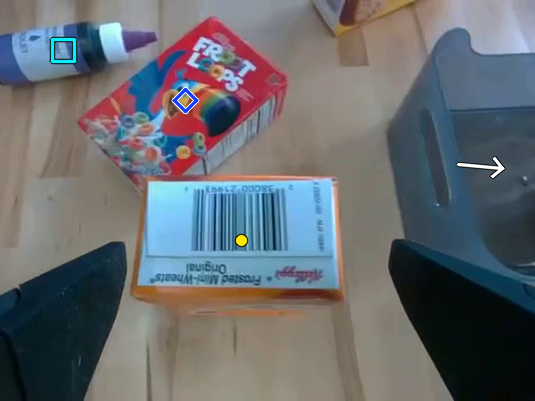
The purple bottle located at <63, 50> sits 8.9 in from the gripper's fingertips.
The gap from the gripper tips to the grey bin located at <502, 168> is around 9.4 in.
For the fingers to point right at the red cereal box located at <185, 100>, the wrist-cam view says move up.
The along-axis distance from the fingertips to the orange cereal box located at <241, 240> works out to 0.4 in.
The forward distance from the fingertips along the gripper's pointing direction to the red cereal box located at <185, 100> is 5.5 in.
